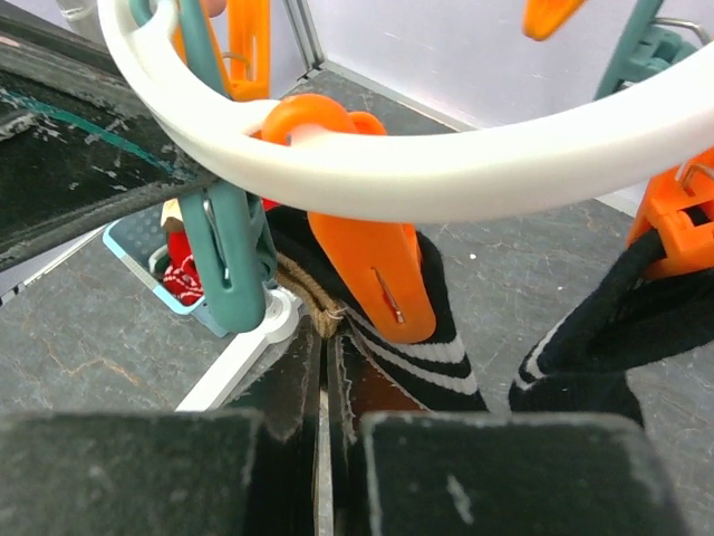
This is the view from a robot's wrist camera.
- depth reading for the spot at (114, 172): 9.5 cm
- closest to lens, the spot at (387, 32) or the spot at (114, 111): The spot at (114, 111)
- the spot at (114, 111) ↔ the spot at (387, 32) distance: 69.9 cm
- the spot at (31, 267) depth: 73.7 cm
- the spot at (31, 267) / the spot at (114, 172) distance: 79.5 cm
- Distance (the spot at (383, 58), the spot at (273, 46)): 21.9 cm
